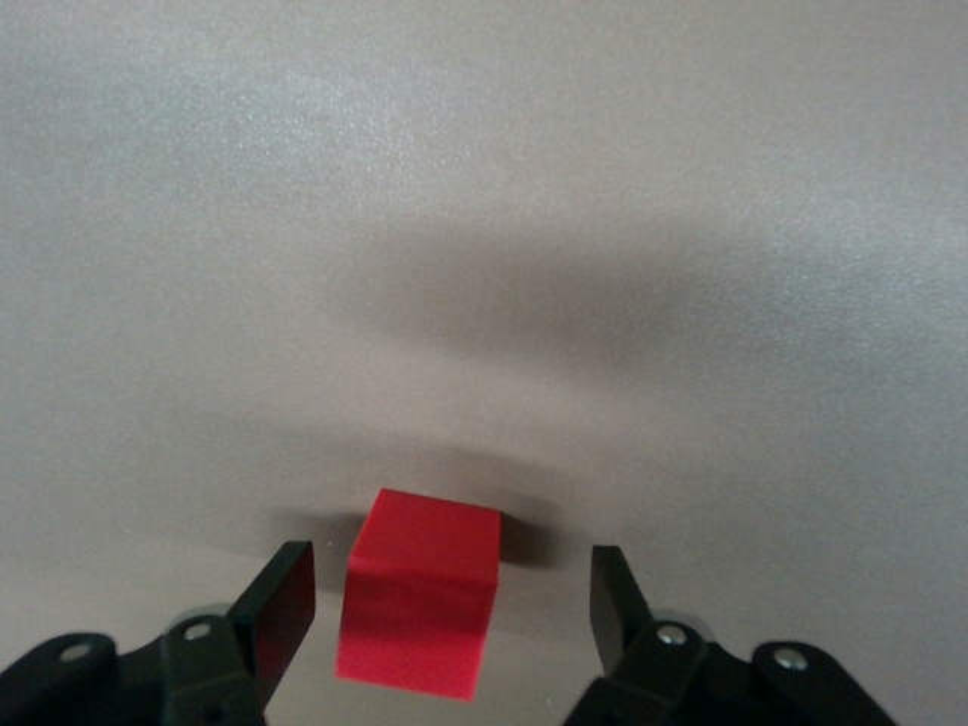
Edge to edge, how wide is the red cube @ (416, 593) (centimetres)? approx. 3.4 centimetres
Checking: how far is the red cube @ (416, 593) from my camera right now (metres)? approx. 0.133 metres
